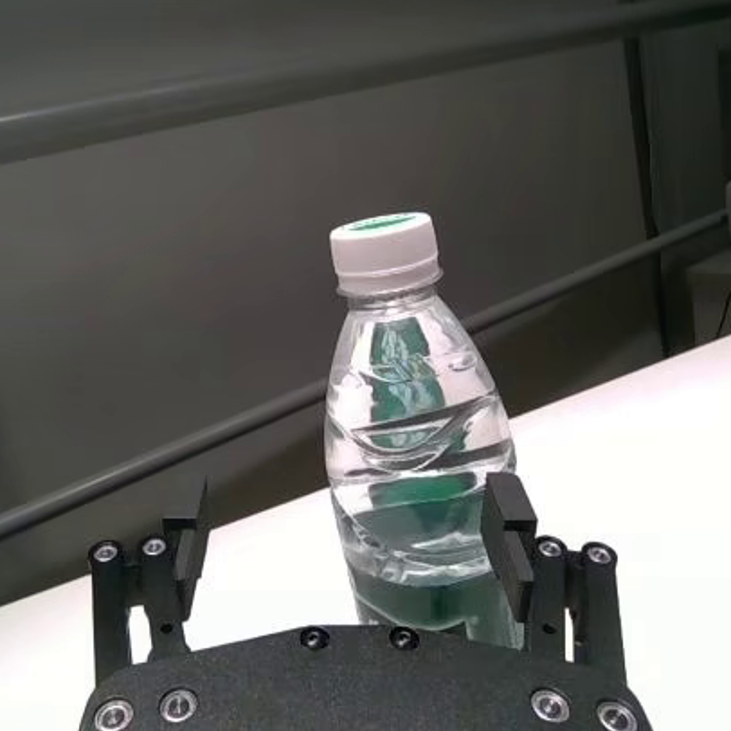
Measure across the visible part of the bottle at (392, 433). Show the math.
Real span ≈ 5.7 cm
Endpoints: (325, 437), (508, 428)
Span in pixels = √((508 − 325)² + (437 − 428)²) = 183 px
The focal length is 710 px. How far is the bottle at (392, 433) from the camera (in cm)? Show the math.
Depth = focal length × real span / span in pixels = 710 × 5.7 / 183 = 22.1 cm
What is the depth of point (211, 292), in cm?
87.5
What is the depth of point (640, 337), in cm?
131.3
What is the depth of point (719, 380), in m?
0.537
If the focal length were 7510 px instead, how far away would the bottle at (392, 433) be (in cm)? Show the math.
Depth = focal length × real span / span in pixels = 7510 × 5.7 / 183 = 233.9 cm
